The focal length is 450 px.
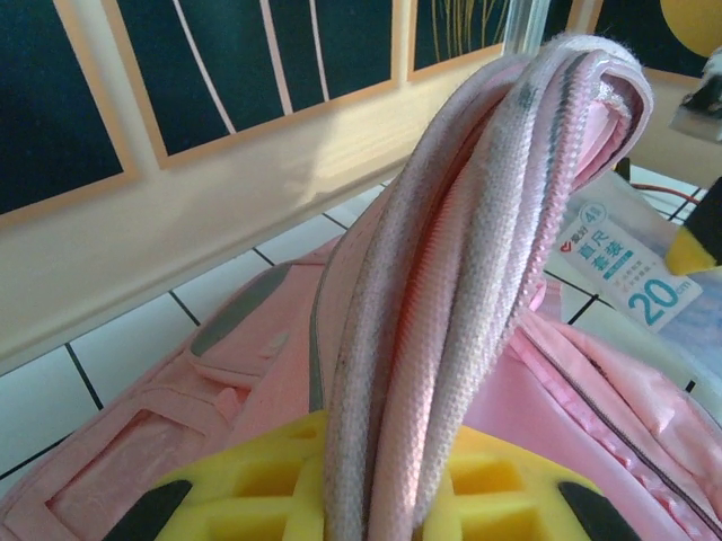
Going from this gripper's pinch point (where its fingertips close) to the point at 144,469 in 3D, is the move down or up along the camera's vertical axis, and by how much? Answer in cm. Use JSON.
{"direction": "down", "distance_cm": 8.4}

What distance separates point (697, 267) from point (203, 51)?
43.3cm

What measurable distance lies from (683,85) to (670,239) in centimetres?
44.0

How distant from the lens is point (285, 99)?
49.0 cm

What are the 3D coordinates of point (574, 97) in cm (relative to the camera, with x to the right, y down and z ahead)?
(3.2, -2.6, 6.5)

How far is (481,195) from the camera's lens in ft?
0.20

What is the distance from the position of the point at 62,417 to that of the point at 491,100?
39.8cm

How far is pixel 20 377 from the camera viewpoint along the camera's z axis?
37.5cm

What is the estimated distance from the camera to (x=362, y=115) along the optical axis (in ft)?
1.89

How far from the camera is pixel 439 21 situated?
0.59 meters

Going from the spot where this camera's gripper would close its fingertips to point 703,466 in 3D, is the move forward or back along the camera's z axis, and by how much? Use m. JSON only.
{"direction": "forward", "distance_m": 0.191}

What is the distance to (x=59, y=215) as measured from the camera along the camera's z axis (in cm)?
38.6

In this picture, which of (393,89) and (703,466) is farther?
(393,89)

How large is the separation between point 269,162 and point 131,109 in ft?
0.51

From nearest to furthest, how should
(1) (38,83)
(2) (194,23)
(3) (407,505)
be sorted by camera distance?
(3) (407,505)
(1) (38,83)
(2) (194,23)

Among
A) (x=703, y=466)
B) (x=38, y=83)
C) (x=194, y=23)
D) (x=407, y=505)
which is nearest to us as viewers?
(x=407, y=505)

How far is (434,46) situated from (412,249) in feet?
2.07

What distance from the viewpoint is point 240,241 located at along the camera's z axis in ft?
1.70

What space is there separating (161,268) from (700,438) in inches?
19.17

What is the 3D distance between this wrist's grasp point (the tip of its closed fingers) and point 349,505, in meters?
0.04

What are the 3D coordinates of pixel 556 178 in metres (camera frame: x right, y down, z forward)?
(0.027, -0.013, 0.061)

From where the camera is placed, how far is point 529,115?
6.3 centimetres

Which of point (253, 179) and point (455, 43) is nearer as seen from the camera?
point (253, 179)

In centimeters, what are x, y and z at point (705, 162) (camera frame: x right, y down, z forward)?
(47.7, -15.2, 60.8)

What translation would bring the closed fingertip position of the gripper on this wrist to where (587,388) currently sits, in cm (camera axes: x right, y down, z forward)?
(16.7, 5.1, 23.3)

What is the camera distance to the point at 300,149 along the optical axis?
532 mm

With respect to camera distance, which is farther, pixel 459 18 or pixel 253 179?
pixel 459 18
